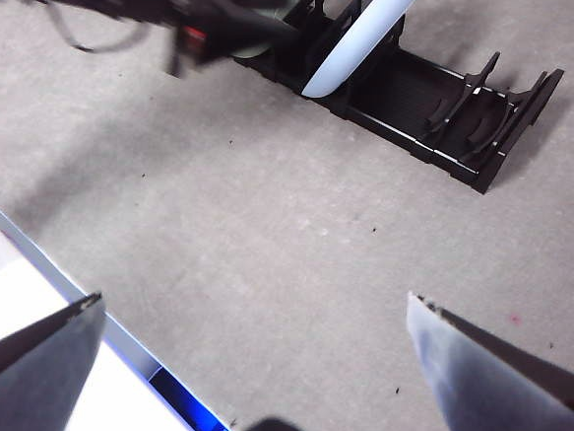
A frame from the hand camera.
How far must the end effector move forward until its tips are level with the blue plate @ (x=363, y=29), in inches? 11.6 in
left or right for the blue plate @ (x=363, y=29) right
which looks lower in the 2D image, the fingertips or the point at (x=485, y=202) the fingertips
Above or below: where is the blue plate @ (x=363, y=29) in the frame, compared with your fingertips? above
